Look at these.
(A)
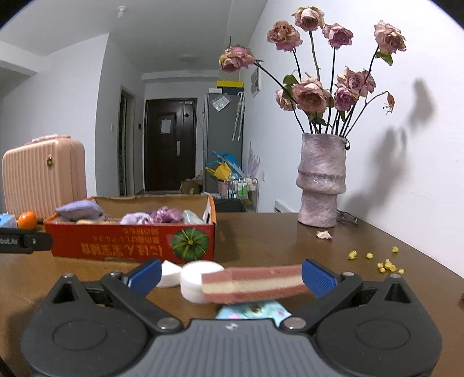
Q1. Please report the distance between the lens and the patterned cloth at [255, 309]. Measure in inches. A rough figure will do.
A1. 8 inches

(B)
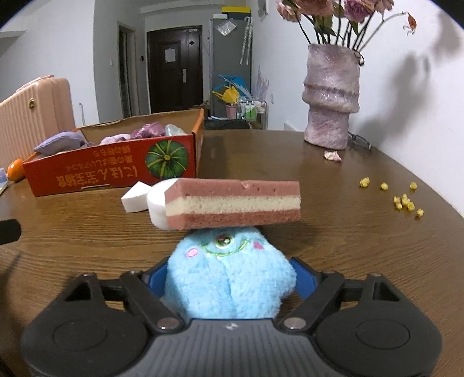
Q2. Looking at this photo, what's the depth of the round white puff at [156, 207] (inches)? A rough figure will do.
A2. 8 inches

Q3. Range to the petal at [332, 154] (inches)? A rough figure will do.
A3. 15 inches

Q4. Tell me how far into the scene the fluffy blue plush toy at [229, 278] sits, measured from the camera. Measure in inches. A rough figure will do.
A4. 5 inches

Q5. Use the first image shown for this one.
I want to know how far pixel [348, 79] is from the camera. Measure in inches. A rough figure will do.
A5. 14 inches

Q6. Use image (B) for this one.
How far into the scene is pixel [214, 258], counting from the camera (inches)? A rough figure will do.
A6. 5 inches

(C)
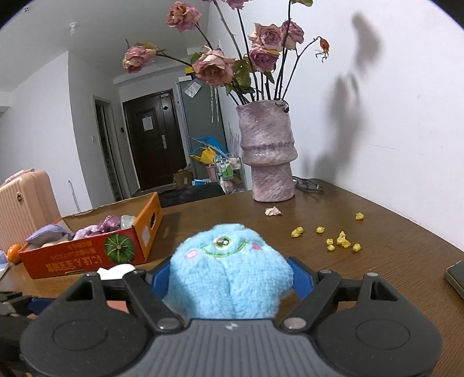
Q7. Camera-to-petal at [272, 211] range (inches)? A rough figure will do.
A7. 18 inches

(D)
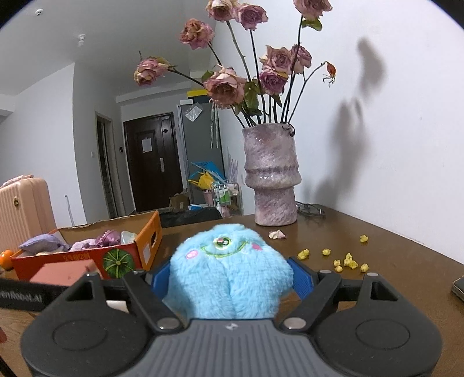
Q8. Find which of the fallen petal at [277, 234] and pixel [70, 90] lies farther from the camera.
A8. pixel [70, 90]

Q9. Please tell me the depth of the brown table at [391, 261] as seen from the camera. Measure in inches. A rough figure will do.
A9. 11 inches

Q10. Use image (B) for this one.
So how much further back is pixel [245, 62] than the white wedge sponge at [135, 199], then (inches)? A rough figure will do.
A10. 87 inches

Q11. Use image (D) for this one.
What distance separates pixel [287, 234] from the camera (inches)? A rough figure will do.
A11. 18 inches

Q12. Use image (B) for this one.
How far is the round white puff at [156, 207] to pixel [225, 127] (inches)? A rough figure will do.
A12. 41 inches

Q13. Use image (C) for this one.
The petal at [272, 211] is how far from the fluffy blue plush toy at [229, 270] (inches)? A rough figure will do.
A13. 13 inches

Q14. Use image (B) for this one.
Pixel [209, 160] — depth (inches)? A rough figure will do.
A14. 15 inches

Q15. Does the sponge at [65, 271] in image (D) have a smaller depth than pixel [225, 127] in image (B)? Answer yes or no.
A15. yes

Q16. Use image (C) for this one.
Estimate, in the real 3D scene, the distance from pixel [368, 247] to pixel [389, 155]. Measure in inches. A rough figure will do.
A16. 8 inches

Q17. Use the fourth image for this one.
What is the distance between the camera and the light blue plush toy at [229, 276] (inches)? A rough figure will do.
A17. 5 inches

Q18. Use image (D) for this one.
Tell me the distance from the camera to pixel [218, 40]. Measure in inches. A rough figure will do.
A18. 73 inches

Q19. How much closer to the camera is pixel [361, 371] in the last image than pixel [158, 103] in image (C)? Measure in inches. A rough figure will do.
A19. 163 inches

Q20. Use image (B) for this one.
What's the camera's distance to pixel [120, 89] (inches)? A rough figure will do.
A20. 109 inches

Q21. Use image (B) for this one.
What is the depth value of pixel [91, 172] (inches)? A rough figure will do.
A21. 11 inches

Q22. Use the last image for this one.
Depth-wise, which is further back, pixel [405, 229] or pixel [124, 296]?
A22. pixel [405, 229]

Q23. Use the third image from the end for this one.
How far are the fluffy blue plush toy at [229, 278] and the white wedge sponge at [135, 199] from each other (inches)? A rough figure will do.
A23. 7 inches

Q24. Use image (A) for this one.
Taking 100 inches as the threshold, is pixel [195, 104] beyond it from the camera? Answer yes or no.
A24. yes

